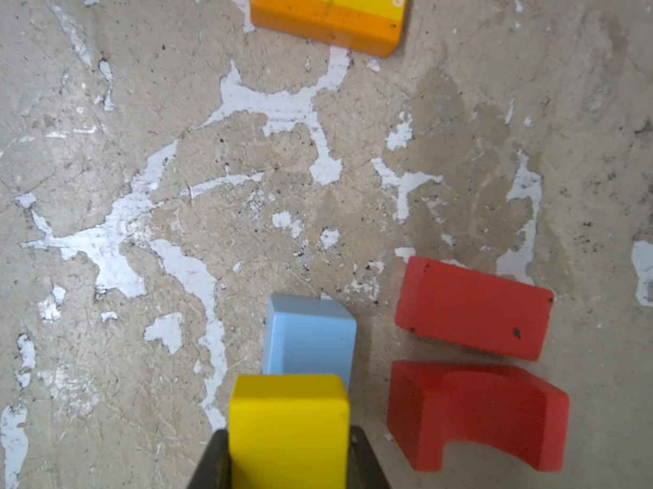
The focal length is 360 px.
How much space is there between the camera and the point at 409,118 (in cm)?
16.0

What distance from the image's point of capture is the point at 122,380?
0.456ft

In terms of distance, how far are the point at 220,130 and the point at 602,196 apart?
176 mm

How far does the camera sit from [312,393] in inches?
3.30

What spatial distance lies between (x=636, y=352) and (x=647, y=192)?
72 mm

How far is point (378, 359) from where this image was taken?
16.4cm

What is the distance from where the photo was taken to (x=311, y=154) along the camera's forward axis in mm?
151

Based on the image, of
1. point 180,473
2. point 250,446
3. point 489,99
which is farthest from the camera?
point 489,99

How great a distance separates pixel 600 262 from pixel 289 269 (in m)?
0.147

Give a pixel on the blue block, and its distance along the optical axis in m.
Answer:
[310, 331], 0.125 m

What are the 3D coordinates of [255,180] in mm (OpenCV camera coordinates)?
(-30, -25, 146)

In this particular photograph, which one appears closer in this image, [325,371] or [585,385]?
[325,371]

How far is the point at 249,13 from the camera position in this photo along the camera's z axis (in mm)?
134

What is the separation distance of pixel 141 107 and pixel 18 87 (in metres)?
0.046

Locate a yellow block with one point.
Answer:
[288,423]

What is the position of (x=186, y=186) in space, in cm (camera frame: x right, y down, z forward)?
(-5.7, -2.2, 14.0)

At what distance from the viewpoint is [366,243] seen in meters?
0.159

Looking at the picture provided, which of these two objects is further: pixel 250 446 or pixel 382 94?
pixel 382 94

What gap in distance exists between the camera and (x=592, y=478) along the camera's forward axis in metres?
0.194
